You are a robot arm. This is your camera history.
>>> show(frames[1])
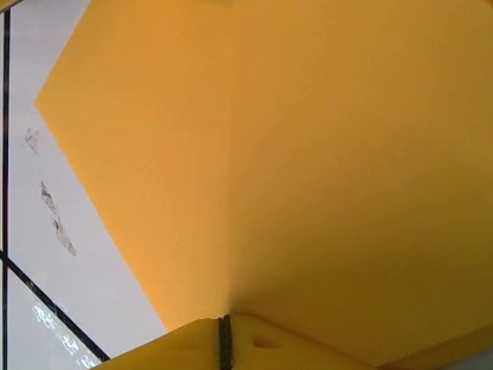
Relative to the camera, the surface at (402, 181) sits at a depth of 6.9 cm.
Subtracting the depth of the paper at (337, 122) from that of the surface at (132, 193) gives 3.5 cm.
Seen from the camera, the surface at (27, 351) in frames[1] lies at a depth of 16.4 cm.
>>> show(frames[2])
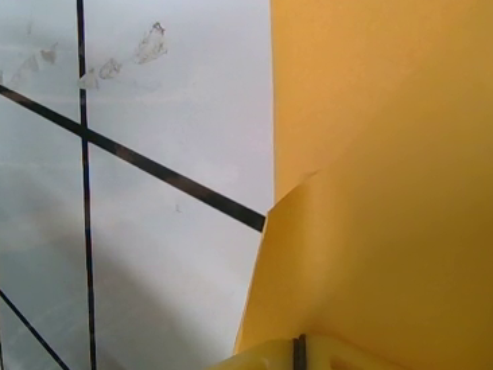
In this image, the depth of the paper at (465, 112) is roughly 6.6 cm.
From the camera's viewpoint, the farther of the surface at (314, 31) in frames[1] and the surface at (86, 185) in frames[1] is the surface at (86, 185) in frames[1].
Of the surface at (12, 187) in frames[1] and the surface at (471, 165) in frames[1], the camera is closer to the surface at (471, 165) in frames[1].
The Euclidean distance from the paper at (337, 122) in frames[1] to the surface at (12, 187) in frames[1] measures 11.8 cm.
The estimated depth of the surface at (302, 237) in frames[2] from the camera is 9.2 cm.
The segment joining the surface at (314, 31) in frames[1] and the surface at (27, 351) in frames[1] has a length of 15.2 cm.
